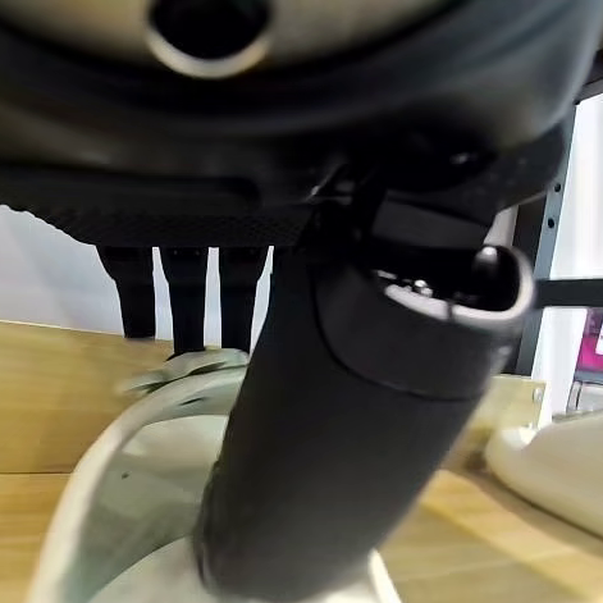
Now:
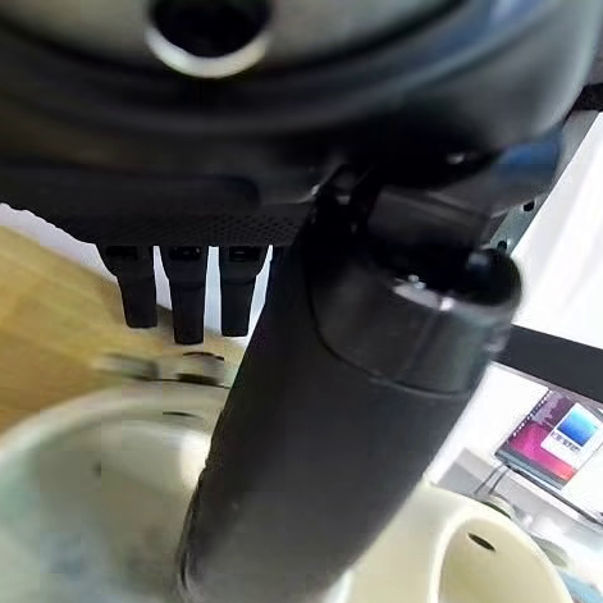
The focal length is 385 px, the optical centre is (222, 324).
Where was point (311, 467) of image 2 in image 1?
on the gripper
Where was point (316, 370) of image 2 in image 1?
on the gripper
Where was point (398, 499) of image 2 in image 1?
on the gripper
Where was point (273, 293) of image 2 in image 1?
on the gripper
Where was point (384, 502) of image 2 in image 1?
on the gripper
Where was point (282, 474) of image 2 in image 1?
on the gripper
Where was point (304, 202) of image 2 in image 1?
on the gripper
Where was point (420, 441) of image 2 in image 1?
on the gripper
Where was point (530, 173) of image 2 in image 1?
on the gripper
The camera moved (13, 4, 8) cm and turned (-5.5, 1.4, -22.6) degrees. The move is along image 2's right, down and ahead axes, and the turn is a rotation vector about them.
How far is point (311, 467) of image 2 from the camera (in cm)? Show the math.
In image 1: it moves with the camera, so can't triangulate
Estimated depth: about 6.7 cm
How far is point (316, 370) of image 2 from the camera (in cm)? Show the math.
In image 1: it moves with the camera, so can't triangulate
Estimated depth: about 5.9 cm
